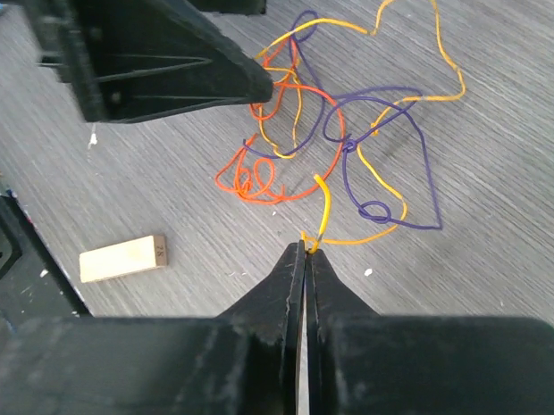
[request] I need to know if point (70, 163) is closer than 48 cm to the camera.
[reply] Yes.
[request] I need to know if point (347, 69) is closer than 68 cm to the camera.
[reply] Yes.
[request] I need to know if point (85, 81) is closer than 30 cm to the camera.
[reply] Yes.
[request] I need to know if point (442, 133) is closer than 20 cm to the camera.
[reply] No.
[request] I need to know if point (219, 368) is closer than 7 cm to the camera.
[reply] Yes.
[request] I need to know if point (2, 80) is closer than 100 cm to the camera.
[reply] Yes.
